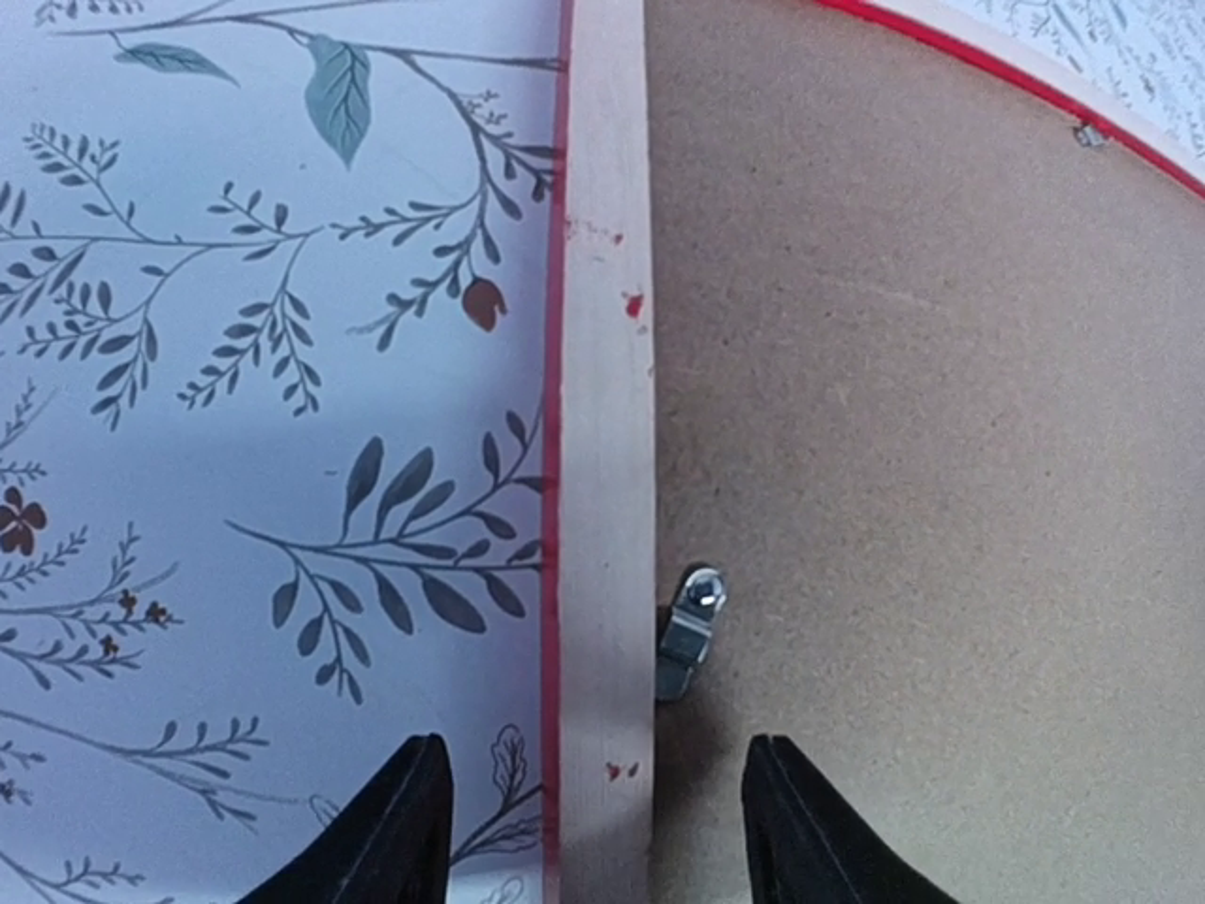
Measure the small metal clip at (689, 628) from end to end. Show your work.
Real span ≈ 2.6 cm
Endpoints: (664, 701), (711, 568)
Span in pixels = √((711 − 664)² + (701 − 568)²) = 141 px
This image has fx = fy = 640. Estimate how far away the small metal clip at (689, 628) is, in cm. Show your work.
Depth = focal length × real span ÷ span in pixels = 640 × 2.6 ÷ 141 = 11.8 cm
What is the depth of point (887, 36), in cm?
15.6
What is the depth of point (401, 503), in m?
0.111
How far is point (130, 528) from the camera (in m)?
0.098
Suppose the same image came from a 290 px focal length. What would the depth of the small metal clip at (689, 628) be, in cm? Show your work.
Depth = focal length × real span ÷ span in pixels = 290 × 2.6 ÷ 141 = 5.3 cm
